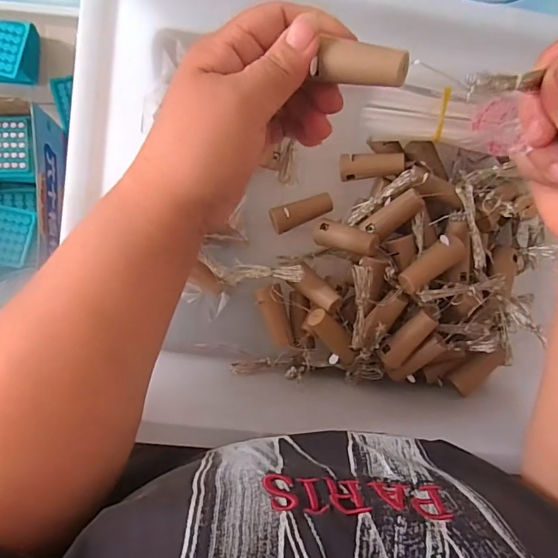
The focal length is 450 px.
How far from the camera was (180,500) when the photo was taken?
0.640 feet

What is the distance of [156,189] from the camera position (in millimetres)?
201

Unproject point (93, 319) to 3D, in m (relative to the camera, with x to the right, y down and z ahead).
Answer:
(-0.084, 0.018, 0.205)

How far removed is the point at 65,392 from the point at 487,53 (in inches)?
12.28

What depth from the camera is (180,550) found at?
0.559ft

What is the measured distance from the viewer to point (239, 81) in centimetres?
19.8

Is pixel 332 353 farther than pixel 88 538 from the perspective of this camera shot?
Yes

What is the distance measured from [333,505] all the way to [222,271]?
0.20 metres

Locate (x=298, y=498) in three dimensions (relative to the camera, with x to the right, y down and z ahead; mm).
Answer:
(8, 97, 199)

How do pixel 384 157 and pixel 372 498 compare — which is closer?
pixel 372 498

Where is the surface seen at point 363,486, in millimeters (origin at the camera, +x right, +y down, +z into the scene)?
(40, 99, 215)

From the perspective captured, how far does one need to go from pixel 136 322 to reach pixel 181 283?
1.44 inches

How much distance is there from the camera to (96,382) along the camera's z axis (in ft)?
0.71

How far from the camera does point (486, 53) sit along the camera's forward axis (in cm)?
28.8

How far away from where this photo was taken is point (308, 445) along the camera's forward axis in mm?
251

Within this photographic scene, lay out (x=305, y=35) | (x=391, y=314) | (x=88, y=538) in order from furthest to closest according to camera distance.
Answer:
1. (x=391, y=314)
2. (x=305, y=35)
3. (x=88, y=538)

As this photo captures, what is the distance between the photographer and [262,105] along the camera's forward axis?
0.669 feet

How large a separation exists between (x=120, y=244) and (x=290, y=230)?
0.19 metres

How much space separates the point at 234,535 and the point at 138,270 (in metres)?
0.12

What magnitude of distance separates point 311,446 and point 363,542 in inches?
2.65

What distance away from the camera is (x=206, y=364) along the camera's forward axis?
1.211 ft

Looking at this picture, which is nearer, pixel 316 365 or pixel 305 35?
pixel 305 35

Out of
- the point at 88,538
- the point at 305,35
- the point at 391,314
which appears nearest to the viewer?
the point at 88,538
